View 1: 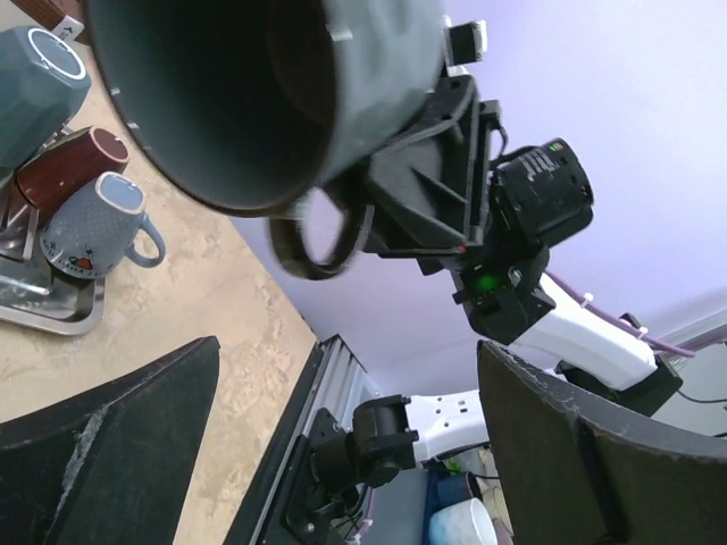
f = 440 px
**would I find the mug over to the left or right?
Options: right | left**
left

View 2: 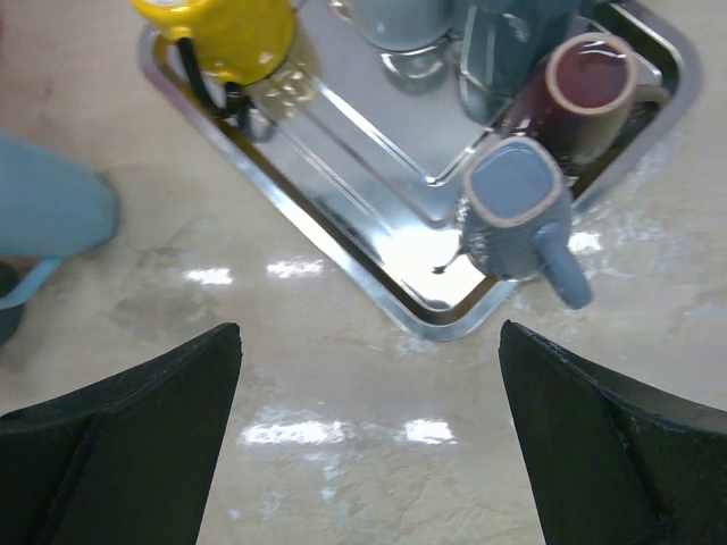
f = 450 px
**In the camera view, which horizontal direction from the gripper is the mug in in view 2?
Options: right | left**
right

